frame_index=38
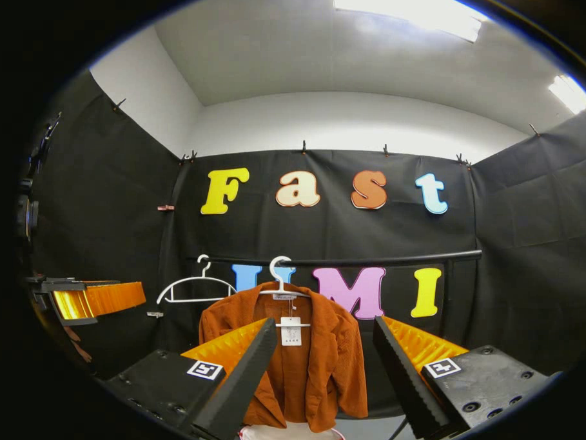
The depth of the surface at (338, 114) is 1.886 meters.
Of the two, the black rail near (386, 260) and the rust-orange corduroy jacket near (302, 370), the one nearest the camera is the black rail.
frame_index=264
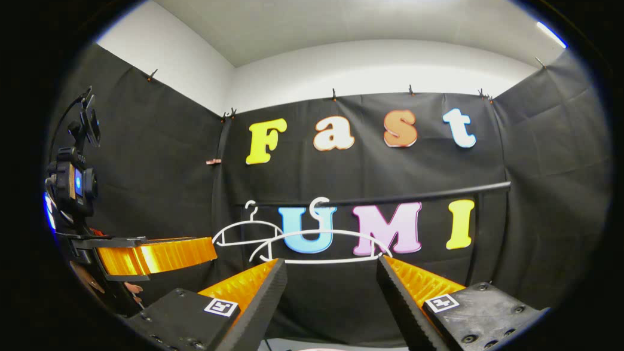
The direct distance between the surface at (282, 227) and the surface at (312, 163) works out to 0.466 meters.
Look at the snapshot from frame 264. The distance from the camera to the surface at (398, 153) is 0.995 meters.
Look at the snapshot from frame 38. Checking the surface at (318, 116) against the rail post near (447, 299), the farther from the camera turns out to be the surface at (318, 116).
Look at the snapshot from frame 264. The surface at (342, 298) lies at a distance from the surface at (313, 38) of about 2.948 meters.
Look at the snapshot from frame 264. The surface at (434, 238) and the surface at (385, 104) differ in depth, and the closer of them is the surface at (434, 238).
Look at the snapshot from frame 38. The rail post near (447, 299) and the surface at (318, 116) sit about 2.139 meters from each other.
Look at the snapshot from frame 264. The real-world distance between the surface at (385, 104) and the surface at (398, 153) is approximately 0.398 meters.
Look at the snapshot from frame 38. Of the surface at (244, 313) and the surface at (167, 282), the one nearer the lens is the surface at (244, 313).
